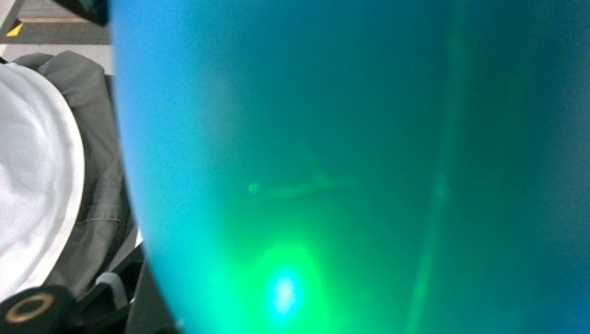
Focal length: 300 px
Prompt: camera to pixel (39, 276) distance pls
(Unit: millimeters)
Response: 257 millimeters

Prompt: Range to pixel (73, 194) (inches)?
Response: 11 inches

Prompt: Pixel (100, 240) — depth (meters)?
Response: 0.30 meters

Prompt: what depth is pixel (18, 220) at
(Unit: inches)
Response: 9 inches

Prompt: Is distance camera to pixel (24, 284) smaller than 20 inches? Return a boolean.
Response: true

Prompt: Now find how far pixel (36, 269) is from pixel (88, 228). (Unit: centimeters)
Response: 5 centimeters

